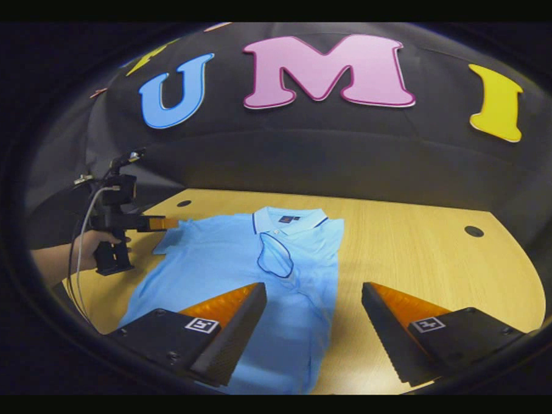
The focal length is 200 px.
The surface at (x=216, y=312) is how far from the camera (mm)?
103 millimeters
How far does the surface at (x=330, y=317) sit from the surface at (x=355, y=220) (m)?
0.308 meters
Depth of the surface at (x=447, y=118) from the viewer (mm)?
272 millimeters
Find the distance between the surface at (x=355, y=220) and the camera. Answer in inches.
18.5 inches
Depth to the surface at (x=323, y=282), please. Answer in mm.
299 millimeters
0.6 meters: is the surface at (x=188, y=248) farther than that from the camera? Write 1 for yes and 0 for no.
0
